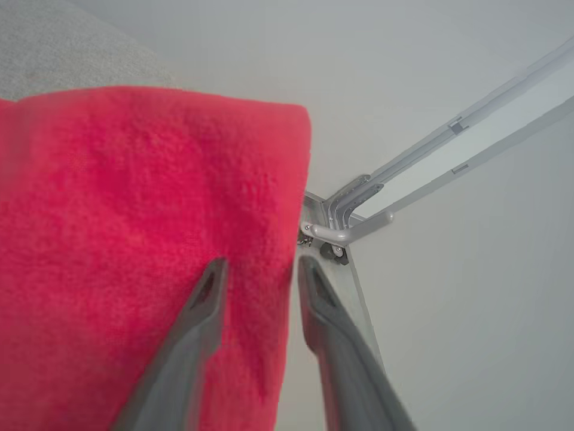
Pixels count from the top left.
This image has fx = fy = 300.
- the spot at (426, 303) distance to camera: 26 in.
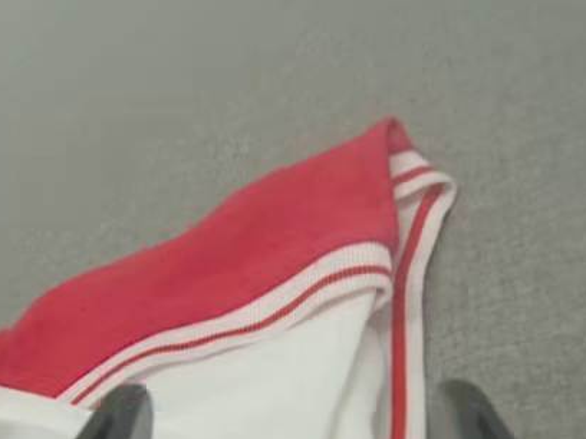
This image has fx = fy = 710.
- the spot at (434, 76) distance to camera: 11 in.
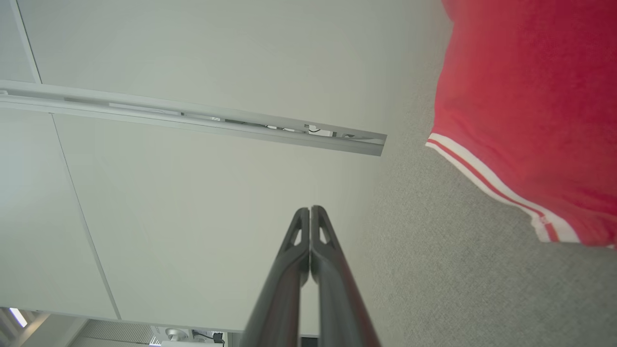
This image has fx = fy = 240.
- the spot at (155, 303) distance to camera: 43 in.
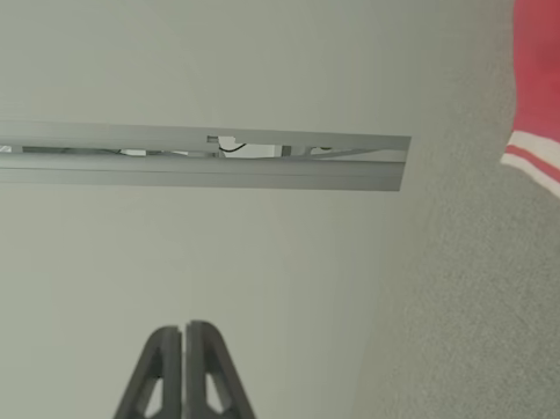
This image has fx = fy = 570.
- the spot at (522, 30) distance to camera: 9 in.
